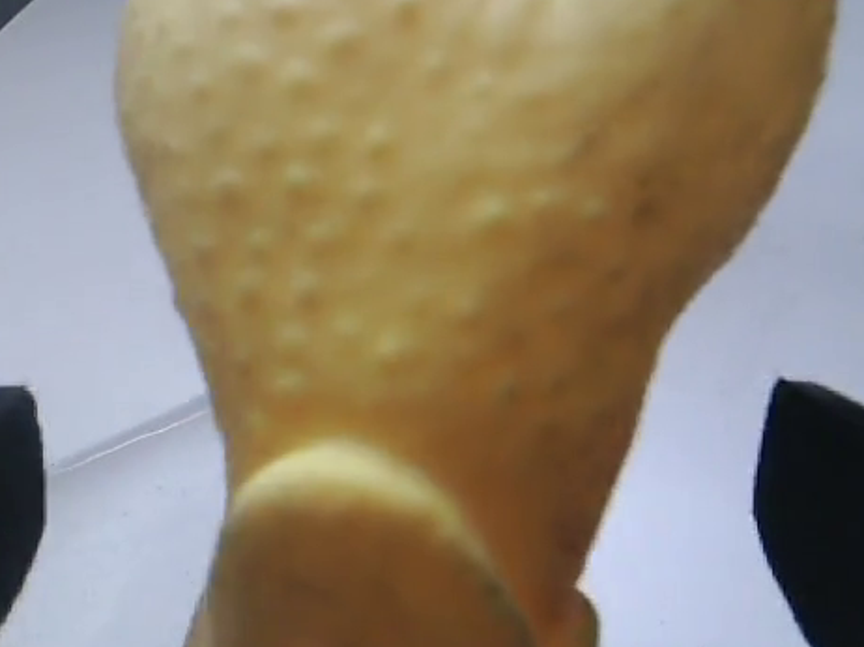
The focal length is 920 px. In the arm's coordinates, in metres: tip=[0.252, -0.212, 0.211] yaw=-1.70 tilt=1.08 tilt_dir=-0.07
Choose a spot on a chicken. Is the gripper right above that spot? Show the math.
Chicken: pixel (453, 229)
Where the gripper would land: (407, 486)
Offset right in the picture ~ 0.008 m
Offset up in the picture ~ -0.002 m
Picture right, in the arm's axes = (cos(yaw), sin(yaw)) = (cos(-1.70), sin(-1.70)) = (-0.129, -0.992)
Picture up, in the arm's axes = (-sin(yaw), cos(yaw)) = (0.992, -0.129)
Move = offset right * picture right + offset up * picture up = 0.008 * (-0.129, -0.992) + (-0.002) * (0.992, -0.129) = (-0.003, -0.008) m
New position = tip + move = (0.252, -0.212) + (-0.003, -0.008) = (0.249, -0.220) m
Length of the move = sqrt((-0.003)**2 + (-0.008)**2) = 0.009 m
Lined up (within 0.02 m)? 0.009 < 0.02, so yes
